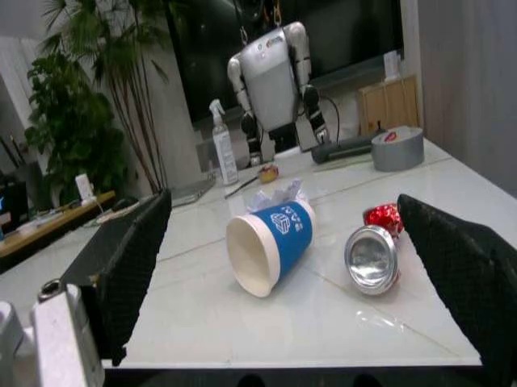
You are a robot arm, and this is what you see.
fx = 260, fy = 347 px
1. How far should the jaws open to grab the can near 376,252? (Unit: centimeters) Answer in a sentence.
The span of the can near 376,252 from edge to edge is 5.3 cm.
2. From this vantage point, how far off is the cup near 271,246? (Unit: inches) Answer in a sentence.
The cup near 271,246 has a depth from the camera of 12.5 in.
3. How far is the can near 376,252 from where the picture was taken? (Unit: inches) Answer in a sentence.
In camera coordinates, the can near 376,252 has a depth of 10.9 in.
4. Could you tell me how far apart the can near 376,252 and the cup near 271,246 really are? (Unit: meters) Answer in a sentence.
The can near 376,252 and the cup near 271,246 are 0.117 m apart.
